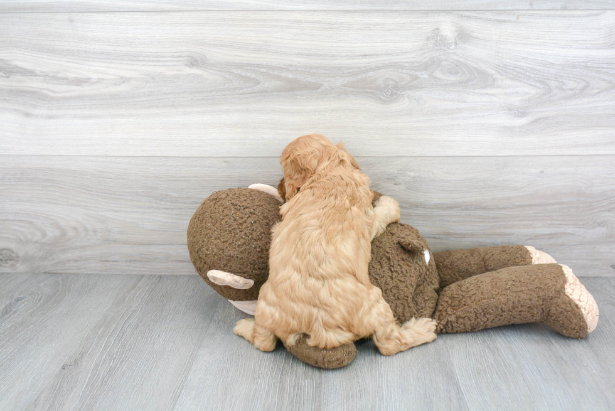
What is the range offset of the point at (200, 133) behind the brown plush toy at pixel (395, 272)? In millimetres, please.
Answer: 140 millimetres
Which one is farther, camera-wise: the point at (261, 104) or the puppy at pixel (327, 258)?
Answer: The point at (261, 104)
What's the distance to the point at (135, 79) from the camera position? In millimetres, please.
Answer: 983 millimetres
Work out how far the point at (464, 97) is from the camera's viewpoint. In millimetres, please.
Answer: 957 millimetres
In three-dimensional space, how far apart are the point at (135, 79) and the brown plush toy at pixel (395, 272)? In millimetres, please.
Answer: 533 millimetres
